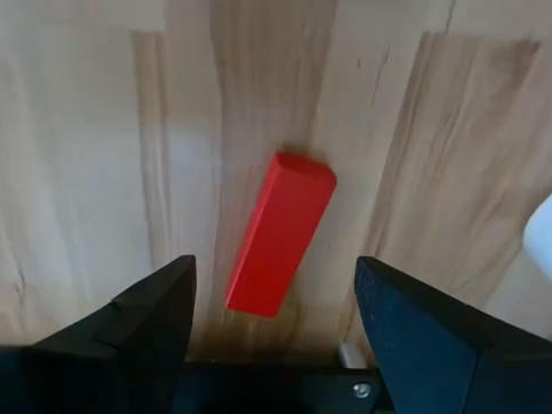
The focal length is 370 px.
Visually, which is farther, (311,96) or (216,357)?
(216,357)

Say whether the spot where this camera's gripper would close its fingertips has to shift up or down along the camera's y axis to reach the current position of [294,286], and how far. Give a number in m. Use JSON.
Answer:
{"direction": "down", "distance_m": 0.021}

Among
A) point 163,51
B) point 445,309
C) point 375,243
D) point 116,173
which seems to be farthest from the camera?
point 375,243

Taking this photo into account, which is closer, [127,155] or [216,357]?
[127,155]

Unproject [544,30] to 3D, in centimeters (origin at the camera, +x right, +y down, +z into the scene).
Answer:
(9.6, -6.3, 14.0)

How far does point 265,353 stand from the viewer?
21.7 centimetres

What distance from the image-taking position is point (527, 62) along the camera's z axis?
0.146 meters

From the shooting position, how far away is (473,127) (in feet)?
0.514

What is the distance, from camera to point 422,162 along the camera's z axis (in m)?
0.163

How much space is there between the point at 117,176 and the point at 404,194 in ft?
0.410

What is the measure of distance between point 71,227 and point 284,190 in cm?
9.8

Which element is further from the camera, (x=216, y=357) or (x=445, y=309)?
(x=216, y=357)

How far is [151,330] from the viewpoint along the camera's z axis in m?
0.066

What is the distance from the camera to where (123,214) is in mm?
161

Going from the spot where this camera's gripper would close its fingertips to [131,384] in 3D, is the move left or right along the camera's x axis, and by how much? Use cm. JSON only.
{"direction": "left", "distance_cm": 2.5}

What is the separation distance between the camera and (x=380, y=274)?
0.313 feet

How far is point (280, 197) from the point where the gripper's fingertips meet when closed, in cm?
4.7

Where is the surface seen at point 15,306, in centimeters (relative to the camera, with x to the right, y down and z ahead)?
(-13.6, 5.2, 18.3)

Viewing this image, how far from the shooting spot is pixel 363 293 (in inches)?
4.05

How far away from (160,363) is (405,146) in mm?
128

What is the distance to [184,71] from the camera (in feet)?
0.441

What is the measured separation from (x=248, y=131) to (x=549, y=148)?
128 millimetres

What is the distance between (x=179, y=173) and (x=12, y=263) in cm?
9.8

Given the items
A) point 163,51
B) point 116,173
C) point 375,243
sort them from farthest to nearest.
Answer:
1. point 375,243
2. point 116,173
3. point 163,51

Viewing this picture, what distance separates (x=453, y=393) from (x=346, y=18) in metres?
0.117

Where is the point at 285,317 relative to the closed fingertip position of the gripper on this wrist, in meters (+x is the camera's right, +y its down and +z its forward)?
(0.003, 0.040, 0.093)

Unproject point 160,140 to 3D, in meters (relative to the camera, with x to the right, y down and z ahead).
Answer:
(-0.046, -0.026, 0.146)
